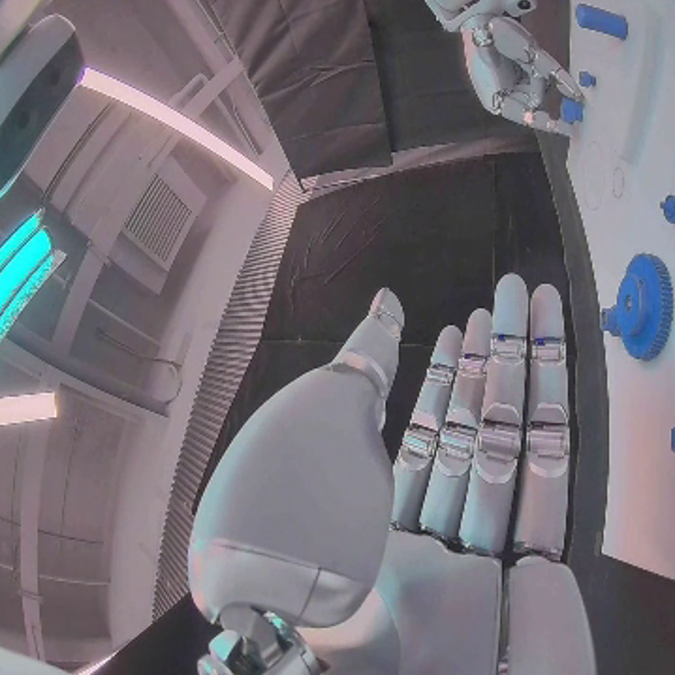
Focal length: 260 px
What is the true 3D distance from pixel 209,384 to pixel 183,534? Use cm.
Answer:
71.2 cm
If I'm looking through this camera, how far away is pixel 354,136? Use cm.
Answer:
117.6 cm
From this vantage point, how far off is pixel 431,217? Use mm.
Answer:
933 mm
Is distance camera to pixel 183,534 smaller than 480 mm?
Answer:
no
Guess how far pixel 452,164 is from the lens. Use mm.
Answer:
993 mm
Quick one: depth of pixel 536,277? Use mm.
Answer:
608 mm
